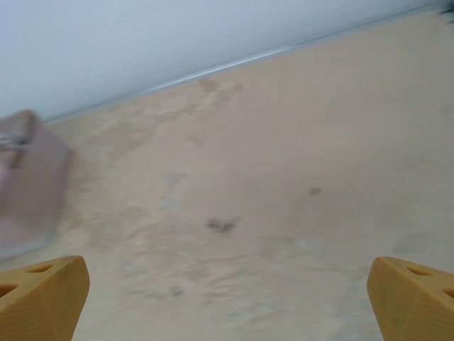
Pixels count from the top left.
- end effector approach offset of the tin at (28, 185): 21.6 centimeters
- L/R of the tin at (28, 185) w.r.t. gripper: left
